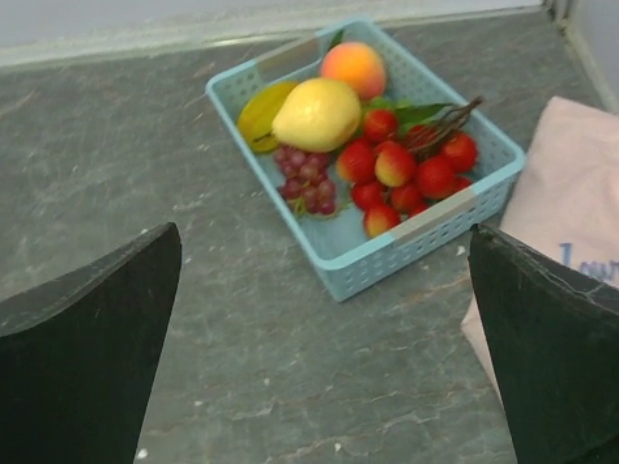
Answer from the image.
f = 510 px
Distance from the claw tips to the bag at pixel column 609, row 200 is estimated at 401 mm.
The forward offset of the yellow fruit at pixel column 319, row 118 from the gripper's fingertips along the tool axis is 274 mm.
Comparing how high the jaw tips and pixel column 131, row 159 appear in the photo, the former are lower.
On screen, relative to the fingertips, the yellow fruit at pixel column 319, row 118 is higher.
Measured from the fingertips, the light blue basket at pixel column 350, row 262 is 253 mm away.
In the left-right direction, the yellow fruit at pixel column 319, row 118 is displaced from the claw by 6 mm left.
